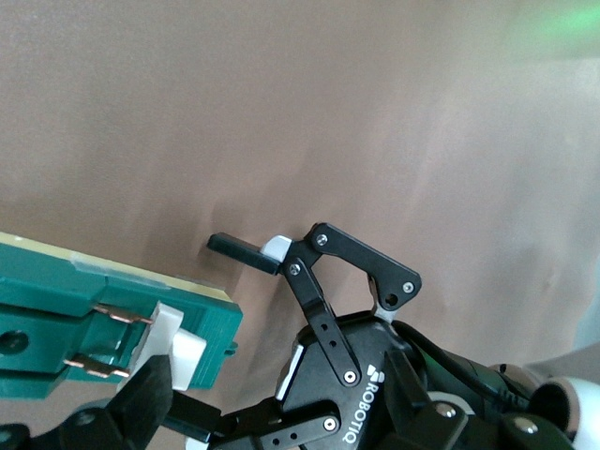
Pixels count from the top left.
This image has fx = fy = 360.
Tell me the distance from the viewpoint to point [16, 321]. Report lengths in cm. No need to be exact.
Close to 12 cm.
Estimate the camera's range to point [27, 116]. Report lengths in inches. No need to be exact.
Around 6 in.
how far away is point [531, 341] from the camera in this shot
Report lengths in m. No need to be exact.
Looks like 0.44 m.
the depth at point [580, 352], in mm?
About 198 mm.
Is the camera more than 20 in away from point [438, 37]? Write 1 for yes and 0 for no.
0
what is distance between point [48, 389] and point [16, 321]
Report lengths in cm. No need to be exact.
About 3 cm, straight-line.
